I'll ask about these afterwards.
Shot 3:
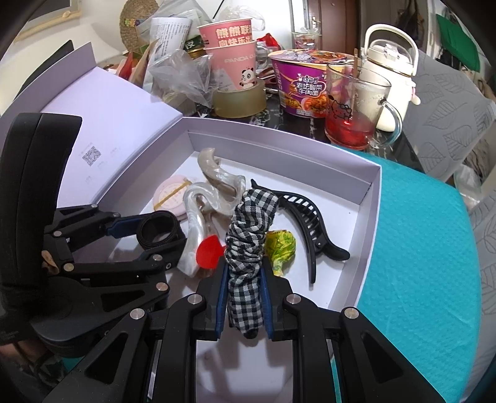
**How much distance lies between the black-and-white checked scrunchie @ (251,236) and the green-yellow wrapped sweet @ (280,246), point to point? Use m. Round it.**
~0.04 m

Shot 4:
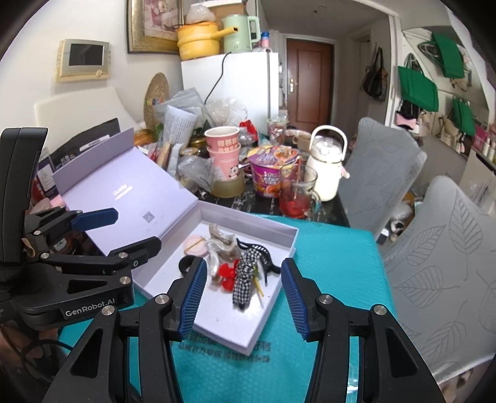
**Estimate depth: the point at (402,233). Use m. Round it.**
~0.35 m

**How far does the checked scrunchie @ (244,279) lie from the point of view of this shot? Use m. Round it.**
~0.28 m

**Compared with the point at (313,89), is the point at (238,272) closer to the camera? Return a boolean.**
true

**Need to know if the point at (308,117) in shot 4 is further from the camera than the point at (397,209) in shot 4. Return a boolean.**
true

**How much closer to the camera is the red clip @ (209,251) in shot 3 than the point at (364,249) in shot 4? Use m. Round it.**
0.20 m

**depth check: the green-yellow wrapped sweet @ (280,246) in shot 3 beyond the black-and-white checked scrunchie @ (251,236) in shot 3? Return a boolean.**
true

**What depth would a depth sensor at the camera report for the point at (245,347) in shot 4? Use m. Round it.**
~0.18 m

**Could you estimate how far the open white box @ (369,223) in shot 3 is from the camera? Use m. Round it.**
~0.11 m

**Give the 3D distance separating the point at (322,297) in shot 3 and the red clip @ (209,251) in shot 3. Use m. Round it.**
~0.09 m

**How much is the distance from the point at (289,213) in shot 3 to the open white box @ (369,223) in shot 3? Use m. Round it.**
~0.08 m

